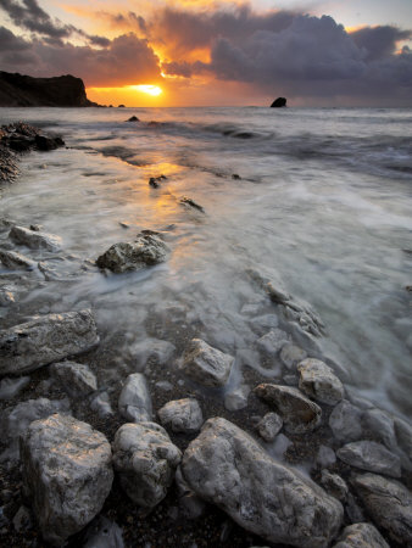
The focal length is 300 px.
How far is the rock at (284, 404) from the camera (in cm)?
158.5
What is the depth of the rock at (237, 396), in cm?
170.9
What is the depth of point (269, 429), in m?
1.54
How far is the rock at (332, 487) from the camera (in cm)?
132.6
